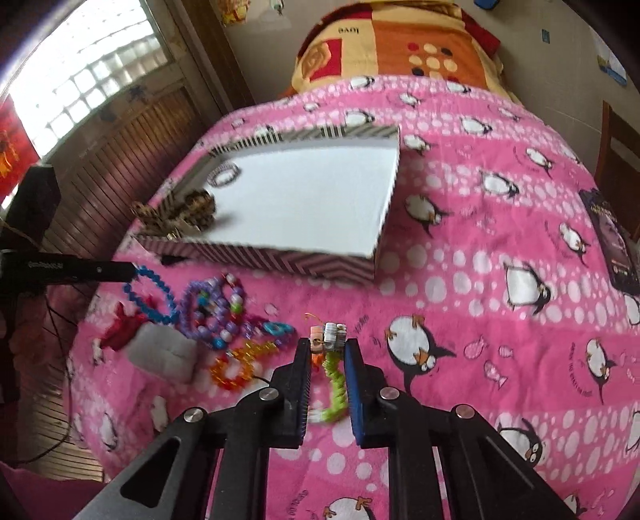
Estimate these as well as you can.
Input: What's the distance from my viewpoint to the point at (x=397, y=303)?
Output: approximately 18.4 cm
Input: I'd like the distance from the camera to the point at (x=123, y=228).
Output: approximately 46.3 cm
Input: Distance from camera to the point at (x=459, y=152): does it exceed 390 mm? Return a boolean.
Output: false
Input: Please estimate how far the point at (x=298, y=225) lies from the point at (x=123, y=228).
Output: approximately 53.0 cm
